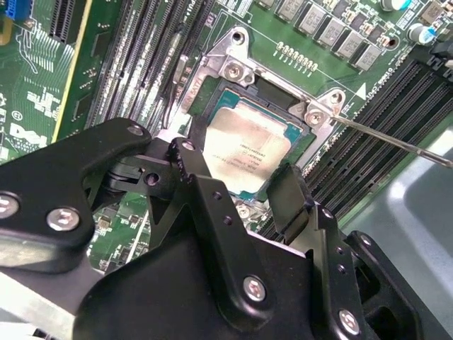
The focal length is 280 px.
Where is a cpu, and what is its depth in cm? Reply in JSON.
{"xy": [248, 145], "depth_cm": 14.7}
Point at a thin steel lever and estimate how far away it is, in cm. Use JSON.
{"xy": [389, 138], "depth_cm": 10.7}
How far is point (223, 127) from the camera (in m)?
0.141
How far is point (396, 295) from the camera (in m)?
0.093
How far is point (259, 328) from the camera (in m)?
0.060
